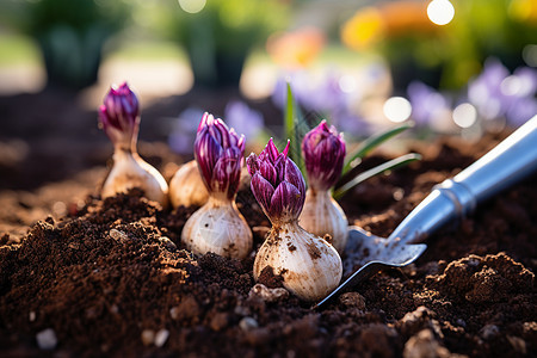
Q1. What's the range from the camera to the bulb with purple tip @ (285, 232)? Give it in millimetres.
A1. 363 millimetres

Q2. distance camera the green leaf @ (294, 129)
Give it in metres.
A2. 0.433 metres

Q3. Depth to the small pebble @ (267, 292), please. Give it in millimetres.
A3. 348 millimetres

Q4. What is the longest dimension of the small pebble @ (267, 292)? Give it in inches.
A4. 0.7 inches

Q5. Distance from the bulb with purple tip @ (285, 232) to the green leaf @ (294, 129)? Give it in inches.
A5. 3.4 inches

